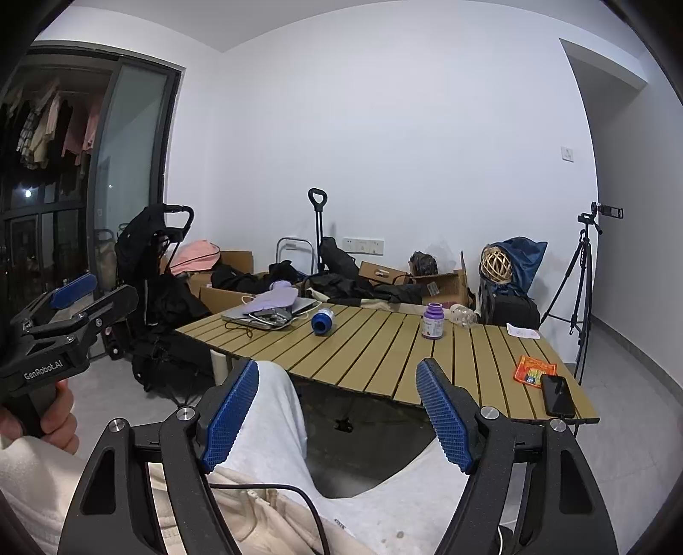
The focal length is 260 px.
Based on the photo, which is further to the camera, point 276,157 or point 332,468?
point 276,157

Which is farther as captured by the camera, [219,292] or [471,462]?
[219,292]

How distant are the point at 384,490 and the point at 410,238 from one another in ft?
4.366

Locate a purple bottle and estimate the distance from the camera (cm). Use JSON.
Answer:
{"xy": [434, 321], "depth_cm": 71.5}

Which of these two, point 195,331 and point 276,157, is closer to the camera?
point 195,331

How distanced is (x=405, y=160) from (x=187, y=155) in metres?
1.696

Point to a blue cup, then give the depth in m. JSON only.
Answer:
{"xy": [322, 321], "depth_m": 0.736}

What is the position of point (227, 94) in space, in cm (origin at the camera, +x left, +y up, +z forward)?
(94.2, 167.2, 165.1)

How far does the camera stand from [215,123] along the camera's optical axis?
68.74 inches

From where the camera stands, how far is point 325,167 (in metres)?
1.523

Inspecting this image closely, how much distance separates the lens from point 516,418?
0.357 metres

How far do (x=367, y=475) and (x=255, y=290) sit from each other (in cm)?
101.0

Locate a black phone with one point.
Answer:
(557, 395)

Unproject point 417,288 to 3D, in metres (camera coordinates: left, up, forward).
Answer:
(-0.313, 0.005, 0.987)

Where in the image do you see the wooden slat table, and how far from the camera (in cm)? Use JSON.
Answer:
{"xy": [384, 354], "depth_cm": 65.4}

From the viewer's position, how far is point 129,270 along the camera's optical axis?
0.922 meters

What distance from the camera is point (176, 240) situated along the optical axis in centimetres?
122.0

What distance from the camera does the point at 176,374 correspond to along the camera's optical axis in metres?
1.065

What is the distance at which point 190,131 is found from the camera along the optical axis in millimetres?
1642

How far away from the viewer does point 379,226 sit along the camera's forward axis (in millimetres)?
1482

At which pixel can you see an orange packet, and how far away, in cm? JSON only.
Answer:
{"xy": [533, 369], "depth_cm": 50.4}

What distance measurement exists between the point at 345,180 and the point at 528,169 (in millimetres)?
1108
